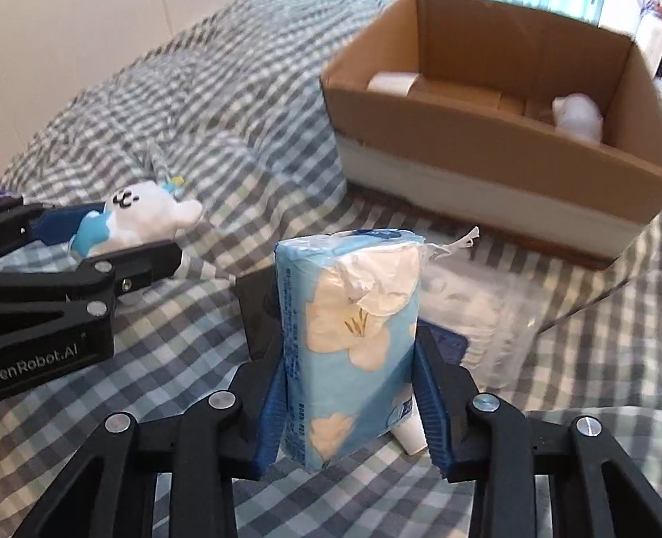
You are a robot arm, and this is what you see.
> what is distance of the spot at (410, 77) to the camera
21.7cm
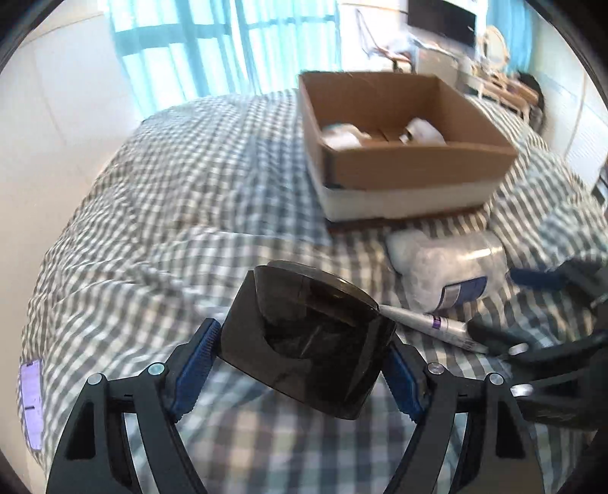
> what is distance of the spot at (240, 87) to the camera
162.0cm
